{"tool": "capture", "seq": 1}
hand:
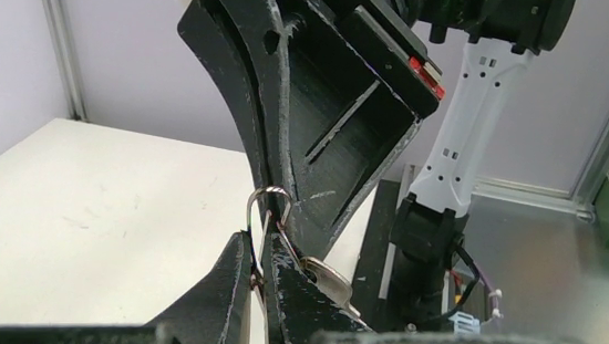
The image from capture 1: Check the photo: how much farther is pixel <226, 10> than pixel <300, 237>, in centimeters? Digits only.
4.0
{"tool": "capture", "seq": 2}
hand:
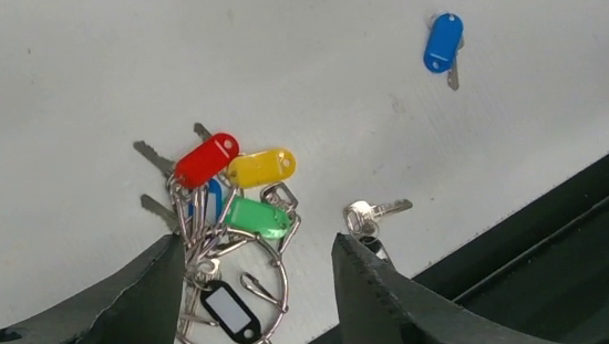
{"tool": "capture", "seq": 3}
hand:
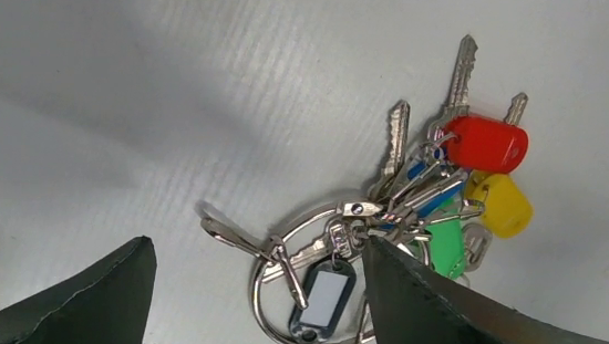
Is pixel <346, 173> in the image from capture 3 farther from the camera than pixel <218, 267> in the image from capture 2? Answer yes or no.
No
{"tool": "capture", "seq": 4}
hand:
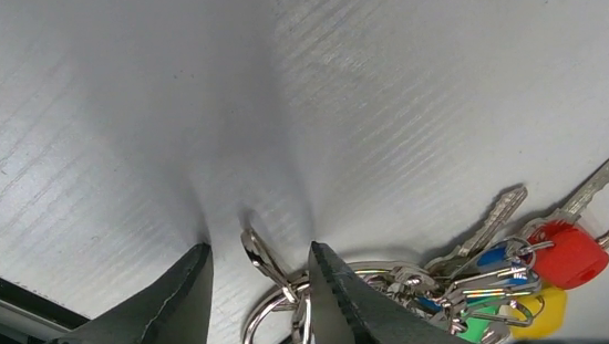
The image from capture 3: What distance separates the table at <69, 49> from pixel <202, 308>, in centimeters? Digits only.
11.3
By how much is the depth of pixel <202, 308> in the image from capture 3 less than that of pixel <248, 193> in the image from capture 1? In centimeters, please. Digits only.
57.6
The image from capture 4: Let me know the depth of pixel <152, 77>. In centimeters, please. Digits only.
10.6
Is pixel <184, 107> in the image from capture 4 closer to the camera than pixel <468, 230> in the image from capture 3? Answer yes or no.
Yes
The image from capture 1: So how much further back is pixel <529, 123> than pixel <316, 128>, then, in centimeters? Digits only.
59.5
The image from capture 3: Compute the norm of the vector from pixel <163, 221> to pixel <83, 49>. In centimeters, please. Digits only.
6.7
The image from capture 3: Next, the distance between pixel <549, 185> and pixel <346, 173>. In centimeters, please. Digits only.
11.7
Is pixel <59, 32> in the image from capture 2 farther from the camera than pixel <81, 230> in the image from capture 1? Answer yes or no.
No
